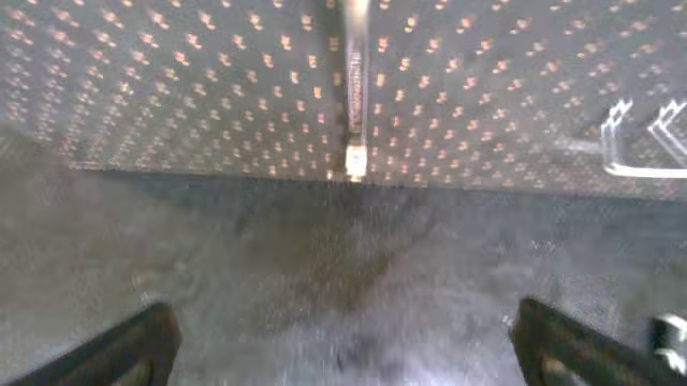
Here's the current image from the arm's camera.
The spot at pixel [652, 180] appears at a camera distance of 27.0 centimeters.
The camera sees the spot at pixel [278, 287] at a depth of 29.1 centimeters.
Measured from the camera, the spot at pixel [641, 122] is 21.2 centimeters away.
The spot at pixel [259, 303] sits 28.7 centimeters from the camera.
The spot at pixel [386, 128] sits 24.5 centimeters from the camera.
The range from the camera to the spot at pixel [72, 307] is 29.6 centimeters.
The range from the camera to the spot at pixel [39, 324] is 29.2 centimeters.
